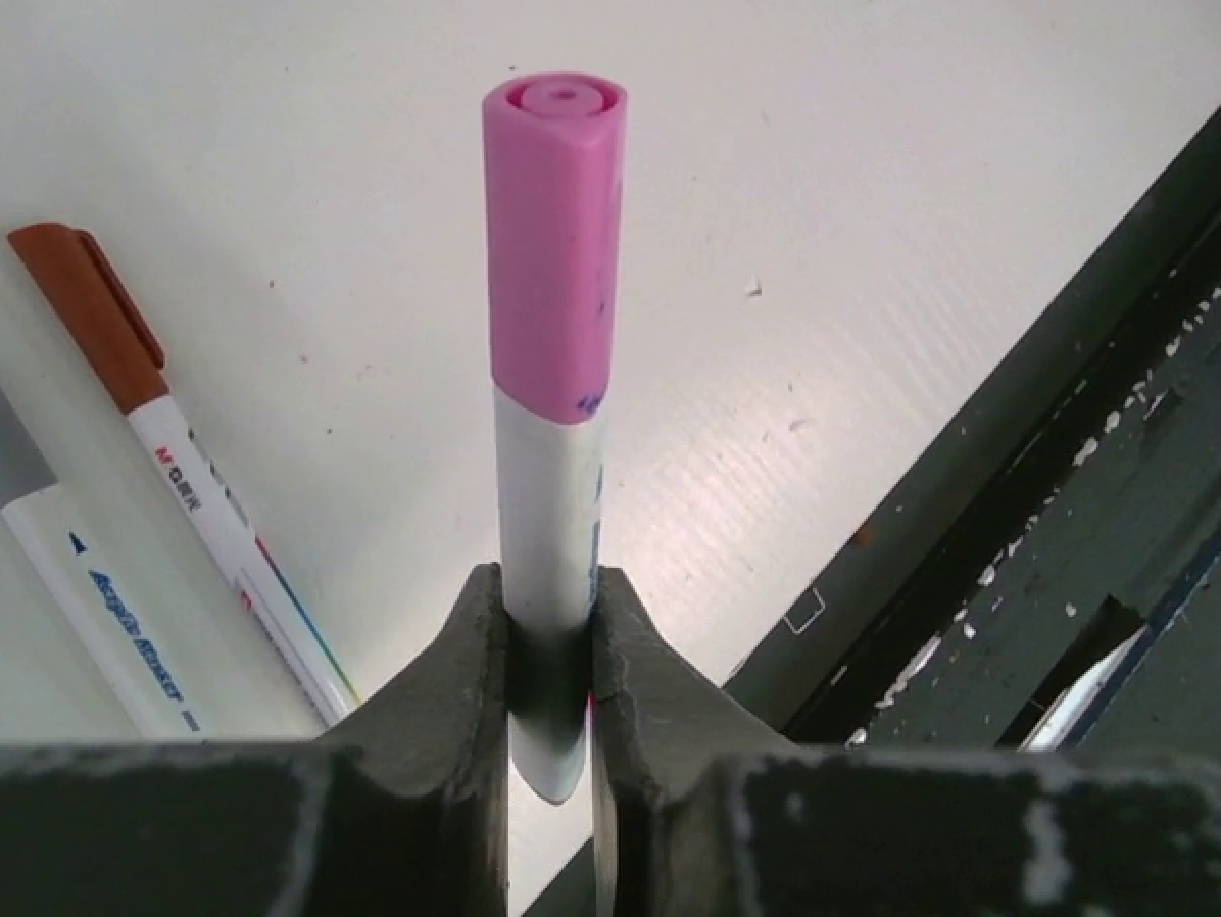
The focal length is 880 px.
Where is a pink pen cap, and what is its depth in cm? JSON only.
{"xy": [552, 113], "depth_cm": 6.8}
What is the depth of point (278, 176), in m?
0.198
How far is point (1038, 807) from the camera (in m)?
0.033
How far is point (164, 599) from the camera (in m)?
0.193
